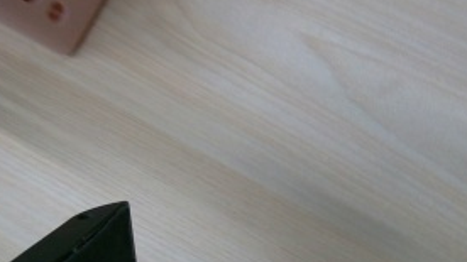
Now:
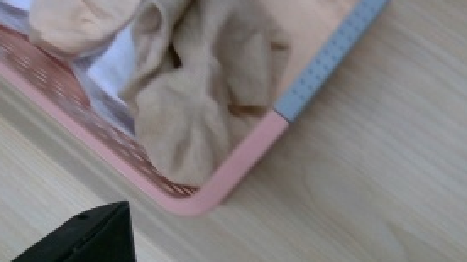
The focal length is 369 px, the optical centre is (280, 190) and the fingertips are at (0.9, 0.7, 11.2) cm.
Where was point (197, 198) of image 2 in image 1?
out of view
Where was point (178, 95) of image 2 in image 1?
out of view
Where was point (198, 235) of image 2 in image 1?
[48, 103]
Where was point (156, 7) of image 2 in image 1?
out of view
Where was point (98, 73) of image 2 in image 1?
out of view
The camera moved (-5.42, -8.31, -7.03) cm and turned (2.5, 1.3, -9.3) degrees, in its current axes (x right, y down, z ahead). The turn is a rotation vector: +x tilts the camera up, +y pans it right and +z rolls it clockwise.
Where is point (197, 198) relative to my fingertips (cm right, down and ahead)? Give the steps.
Match in image 1: out of view, so can't triangulate
Estimated depth ≈ 16.4 cm
Right of the camera = (x - centre x) × depth / focal length = (197 - 280) × 16.4 / 369 = -3.7 cm
Down from the camera = (y - centre y) × depth / focal length = (198 - 190) × 16.4 / 369 = 0.4 cm
Offset = (right, down, depth) - fingertips = (-3.7, 0.4, 16.4) - (0.9, 0.7, 11.2) = (-4.6, -0.3, 5.2) cm
Would closing now pinch that exact spot? no
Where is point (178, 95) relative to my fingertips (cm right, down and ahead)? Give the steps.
Match in image 1: out of view, so can't triangulate
Estimated depth ≈ 18.8 cm
Right of the camera = (x - centre x) × depth / focal length = (178 - 280) × 18.8 / 369 = -5.2 cm
Down from the camera = (y - centre y) × depth / focal length = (95 - 190) × 18.8 / 369 = -4.8 cm
Offset = (right, down, depth) - fingertips = (-5.2, -4.8, 18.8) - (0.9, 0.7, 11.2) = (-6.1, -5.5, 7.6) cm
Would closing now pinch that exact spot? no
